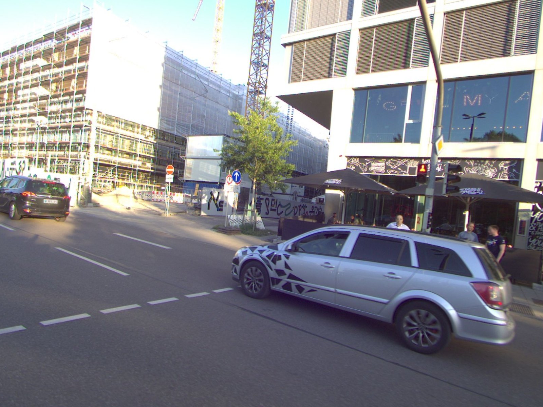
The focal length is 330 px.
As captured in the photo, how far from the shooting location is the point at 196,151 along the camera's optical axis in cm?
4254

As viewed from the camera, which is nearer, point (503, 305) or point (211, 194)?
point (503, 305)

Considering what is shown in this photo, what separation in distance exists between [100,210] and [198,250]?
14.7 metres

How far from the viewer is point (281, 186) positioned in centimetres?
1766

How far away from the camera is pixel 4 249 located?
272 inches

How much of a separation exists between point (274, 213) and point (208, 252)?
2431cm

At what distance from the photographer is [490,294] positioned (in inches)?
155

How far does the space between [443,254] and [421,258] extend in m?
0.28

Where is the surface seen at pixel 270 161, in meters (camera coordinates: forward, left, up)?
(17.87, 0.08, 2.15)

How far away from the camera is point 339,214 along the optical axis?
19286 mm

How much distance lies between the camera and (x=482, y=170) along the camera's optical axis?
15979 mm

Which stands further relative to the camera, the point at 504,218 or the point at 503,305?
the point at 504,218

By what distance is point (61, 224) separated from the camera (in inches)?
506

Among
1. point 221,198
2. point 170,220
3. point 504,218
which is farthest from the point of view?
point 504,218

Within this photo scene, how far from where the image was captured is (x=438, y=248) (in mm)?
4451

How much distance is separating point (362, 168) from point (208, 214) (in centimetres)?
1198

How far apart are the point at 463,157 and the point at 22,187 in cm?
1863

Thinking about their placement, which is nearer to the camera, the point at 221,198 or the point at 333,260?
the point at 333,260

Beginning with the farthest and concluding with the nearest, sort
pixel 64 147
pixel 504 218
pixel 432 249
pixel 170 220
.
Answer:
pixel 504 218 > pixel 64 147 > pixel 170 220 > pixel 432 249

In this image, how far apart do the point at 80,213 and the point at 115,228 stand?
7.11 m

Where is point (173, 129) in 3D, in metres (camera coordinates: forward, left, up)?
(50.15, 14.85, 10.69)

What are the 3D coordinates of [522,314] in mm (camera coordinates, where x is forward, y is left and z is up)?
(3836, -2816, -1205)

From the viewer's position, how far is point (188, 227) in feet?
56.7
